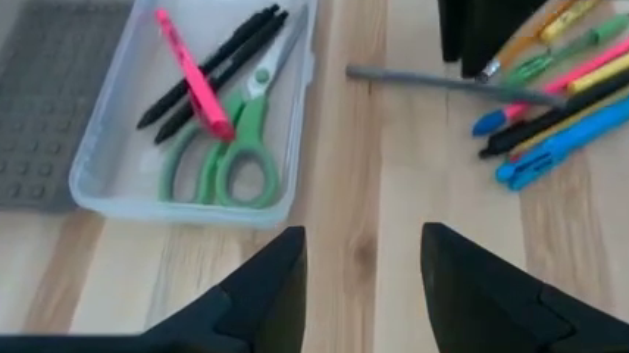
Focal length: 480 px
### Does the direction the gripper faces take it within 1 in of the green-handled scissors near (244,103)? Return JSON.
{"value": false}

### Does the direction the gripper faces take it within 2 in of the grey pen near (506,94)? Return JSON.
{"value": false}

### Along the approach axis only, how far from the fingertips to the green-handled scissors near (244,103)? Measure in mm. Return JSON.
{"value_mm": 231}

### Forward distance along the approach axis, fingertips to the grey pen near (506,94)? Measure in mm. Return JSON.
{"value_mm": 226}

